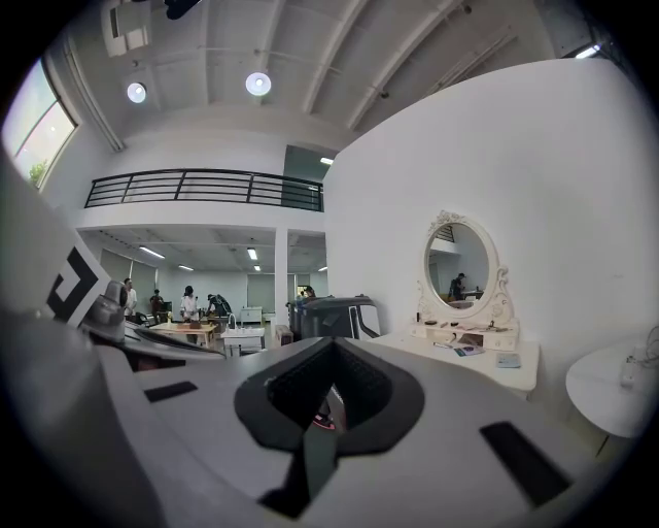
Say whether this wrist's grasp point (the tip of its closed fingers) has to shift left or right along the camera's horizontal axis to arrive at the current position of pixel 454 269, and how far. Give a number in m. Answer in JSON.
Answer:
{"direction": "right", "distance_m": 0.804}

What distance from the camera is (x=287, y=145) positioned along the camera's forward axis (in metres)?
3.277

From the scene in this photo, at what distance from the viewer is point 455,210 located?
33.29 inches

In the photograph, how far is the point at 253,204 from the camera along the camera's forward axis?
2.582 metres

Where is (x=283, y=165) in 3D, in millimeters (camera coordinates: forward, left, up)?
(3168, 1192, 2259)

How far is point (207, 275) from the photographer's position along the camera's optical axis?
14.721ft

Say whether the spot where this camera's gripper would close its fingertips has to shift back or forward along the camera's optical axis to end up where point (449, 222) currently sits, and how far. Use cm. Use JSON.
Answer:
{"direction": "forward", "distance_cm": 77.7}

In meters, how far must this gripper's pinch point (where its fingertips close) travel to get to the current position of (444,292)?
1.150

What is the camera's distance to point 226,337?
207.3 centimetres

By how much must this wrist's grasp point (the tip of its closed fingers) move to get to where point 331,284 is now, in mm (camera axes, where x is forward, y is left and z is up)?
(2591, 64, -314)

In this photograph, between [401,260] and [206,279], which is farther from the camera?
[206,279]

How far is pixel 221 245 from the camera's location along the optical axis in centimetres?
338.3

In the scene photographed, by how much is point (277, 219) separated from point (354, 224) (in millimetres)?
1527

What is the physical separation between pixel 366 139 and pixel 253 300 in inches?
209.50

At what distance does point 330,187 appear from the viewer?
2.853 metres

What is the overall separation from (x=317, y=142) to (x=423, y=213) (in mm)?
3605

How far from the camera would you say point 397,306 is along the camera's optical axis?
130.7 cm

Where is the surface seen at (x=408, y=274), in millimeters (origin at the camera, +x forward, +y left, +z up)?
(1223, -607, -97)

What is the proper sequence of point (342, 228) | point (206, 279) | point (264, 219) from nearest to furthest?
point (342, 228) → point (264, 219) → point (206, 279)

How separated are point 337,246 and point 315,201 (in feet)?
4.621

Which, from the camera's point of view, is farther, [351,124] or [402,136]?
[351,124]

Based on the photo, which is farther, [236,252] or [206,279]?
[206,279]

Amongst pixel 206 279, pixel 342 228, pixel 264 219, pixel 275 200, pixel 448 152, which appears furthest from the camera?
pixel 206 279

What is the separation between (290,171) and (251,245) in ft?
6.890

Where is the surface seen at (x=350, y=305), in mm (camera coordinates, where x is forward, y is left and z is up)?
(1236, -126, -347)

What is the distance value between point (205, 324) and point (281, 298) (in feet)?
8.083

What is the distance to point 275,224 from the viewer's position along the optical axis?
268.4 centimetres
